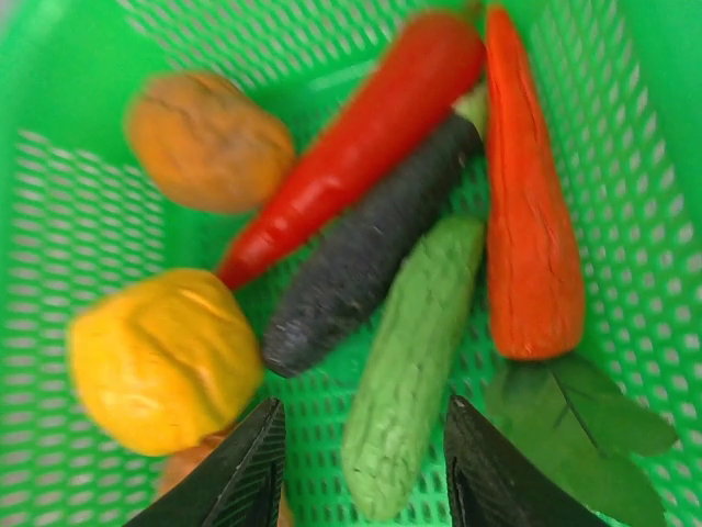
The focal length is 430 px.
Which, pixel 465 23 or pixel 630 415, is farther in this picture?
pixel 465 23

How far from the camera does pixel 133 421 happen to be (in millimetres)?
156

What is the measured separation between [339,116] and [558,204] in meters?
0.101

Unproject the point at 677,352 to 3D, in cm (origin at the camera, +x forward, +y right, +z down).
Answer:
(11.5, 8.7, 2.4)

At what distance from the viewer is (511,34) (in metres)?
0.177

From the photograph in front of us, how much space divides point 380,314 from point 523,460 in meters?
0.136

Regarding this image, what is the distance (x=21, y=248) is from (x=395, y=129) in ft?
0.551

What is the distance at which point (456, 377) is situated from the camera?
0.609 feet

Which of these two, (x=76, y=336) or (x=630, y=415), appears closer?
(x=630, y=415)

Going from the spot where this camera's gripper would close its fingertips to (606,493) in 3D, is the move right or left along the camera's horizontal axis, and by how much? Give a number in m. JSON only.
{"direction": "right", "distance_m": 0.067}

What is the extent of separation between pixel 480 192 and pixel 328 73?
108 mm

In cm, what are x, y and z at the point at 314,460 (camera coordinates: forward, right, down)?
(20.1, -1.9, 9.2)

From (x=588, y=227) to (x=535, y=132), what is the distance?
0.139 feet

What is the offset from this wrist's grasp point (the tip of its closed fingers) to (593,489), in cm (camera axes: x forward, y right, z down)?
(2.3, 6.4, 2.8)

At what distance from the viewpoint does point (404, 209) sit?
18.1cm

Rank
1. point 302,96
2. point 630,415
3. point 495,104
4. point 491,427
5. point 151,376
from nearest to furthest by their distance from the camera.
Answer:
point 491,427 → point 630,415 → point 151,376 → point 495,104 → point 302,96

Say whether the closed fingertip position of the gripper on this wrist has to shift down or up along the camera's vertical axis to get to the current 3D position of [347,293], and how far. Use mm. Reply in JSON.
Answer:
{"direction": "up", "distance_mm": 23}

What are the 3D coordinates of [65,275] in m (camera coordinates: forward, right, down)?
(0.193, -0.132, 0.005)

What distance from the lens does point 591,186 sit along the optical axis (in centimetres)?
14.8

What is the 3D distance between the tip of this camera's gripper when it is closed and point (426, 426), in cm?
7.4

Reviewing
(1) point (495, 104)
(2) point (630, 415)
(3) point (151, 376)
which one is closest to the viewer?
(2) point (630, 415)

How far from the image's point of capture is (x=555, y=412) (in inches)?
5.44

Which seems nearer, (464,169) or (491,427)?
(491,427)

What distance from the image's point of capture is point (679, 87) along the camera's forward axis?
0.097 m

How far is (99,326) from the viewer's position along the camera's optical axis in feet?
0.512

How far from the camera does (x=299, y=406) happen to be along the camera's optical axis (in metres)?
0.208

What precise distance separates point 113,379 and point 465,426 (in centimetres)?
13.1
